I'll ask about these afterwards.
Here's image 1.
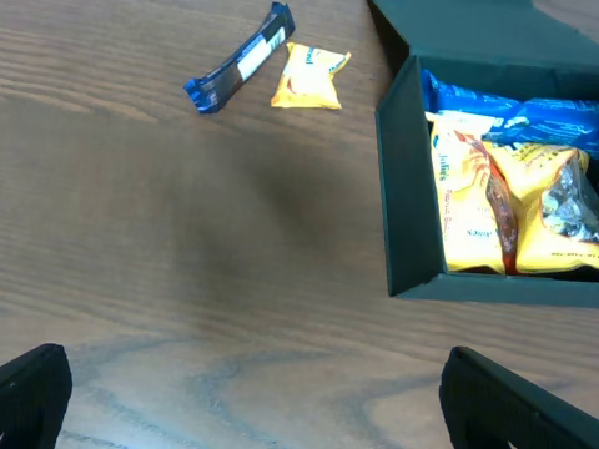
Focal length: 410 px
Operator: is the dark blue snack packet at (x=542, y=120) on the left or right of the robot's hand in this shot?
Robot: Right.
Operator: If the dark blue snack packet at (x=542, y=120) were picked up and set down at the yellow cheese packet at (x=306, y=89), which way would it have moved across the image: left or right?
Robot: Left.
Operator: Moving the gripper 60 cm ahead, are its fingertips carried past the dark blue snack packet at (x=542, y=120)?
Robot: Yes.
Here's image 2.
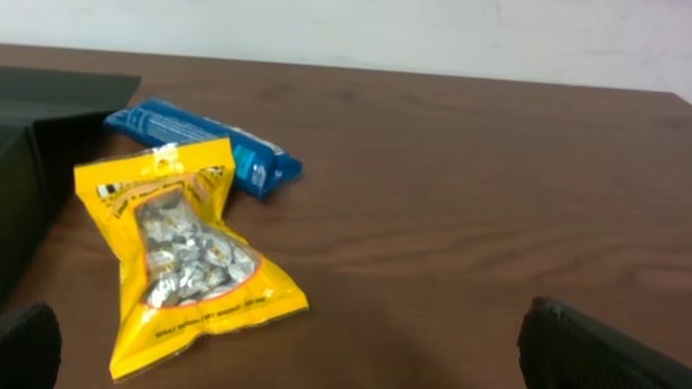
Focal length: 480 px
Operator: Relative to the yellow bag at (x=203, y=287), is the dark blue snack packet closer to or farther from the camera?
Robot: Farther.
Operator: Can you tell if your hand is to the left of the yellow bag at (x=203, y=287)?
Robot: No.
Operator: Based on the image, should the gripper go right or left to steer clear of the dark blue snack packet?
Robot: Right.
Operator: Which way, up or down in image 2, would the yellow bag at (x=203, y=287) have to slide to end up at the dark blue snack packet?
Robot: Up.
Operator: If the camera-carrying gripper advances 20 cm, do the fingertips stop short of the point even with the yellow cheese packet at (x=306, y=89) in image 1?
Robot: Yes.
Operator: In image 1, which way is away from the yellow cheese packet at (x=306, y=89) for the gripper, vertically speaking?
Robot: Down.
